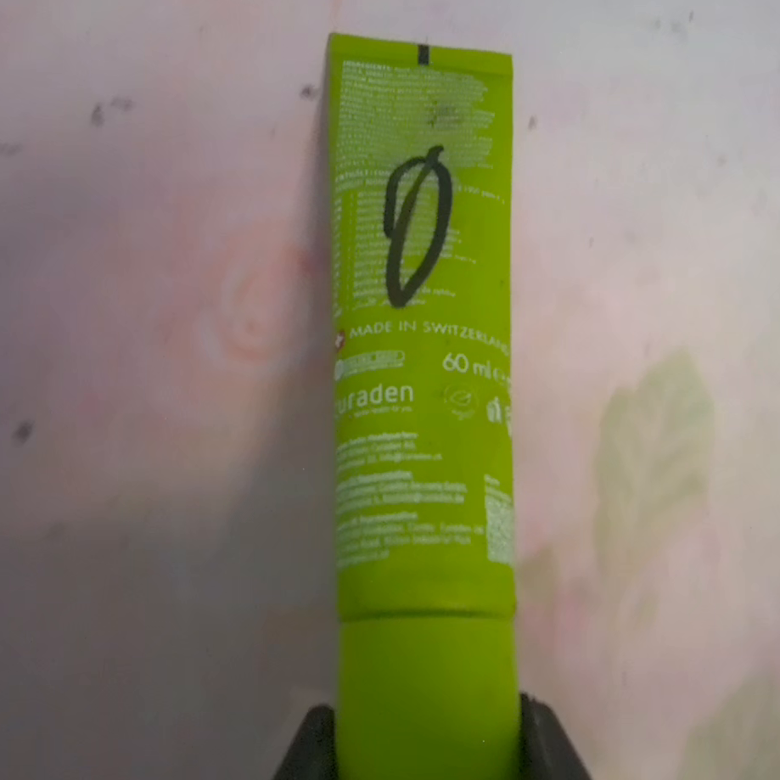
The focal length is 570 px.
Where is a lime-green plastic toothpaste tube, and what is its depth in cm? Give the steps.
Location: (422, 373)
Edges: (333, 421), (510, 418)
Apparent size = sqrt((510 - 333)**2 + (421 - 418)**2) = 177 px
Actual size ~ 3.1 cm
Distance from the camera = focal length * actual size / apparent size = 570 * 3.1 / 177 = 10.0 cm
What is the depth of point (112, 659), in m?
0.108
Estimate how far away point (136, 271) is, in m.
0.123
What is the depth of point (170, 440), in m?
0.117
